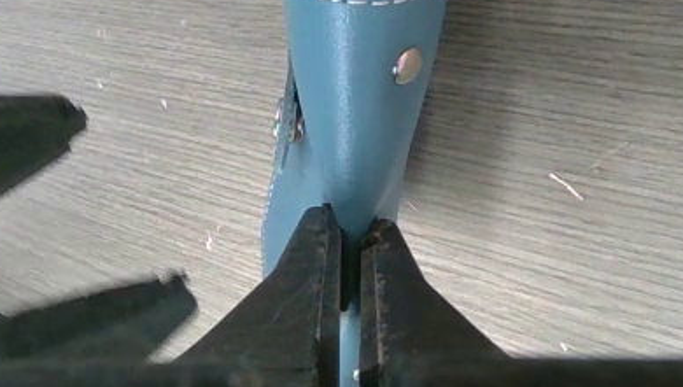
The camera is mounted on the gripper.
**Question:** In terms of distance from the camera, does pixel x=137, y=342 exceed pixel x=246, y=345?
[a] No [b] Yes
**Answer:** [b] Yes

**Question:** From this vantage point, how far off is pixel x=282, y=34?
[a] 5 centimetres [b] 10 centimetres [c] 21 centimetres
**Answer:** [c] 21 centimetres

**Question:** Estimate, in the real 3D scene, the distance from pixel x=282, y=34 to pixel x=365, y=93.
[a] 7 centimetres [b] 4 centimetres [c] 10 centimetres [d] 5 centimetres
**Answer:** [c] 10 centimetres

